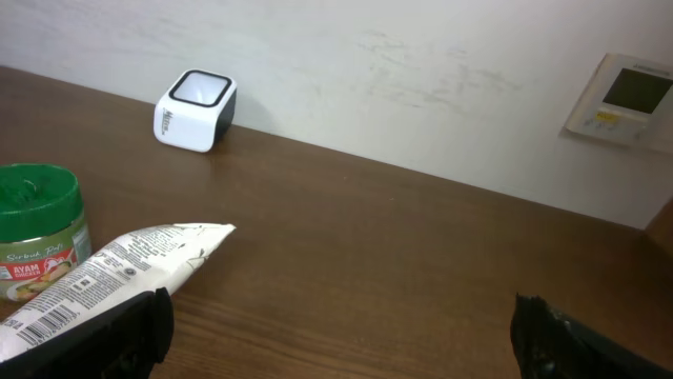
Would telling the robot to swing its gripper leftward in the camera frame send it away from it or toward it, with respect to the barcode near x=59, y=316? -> toward it
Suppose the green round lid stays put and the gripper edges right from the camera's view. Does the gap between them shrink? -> no
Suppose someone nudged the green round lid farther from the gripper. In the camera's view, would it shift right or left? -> left
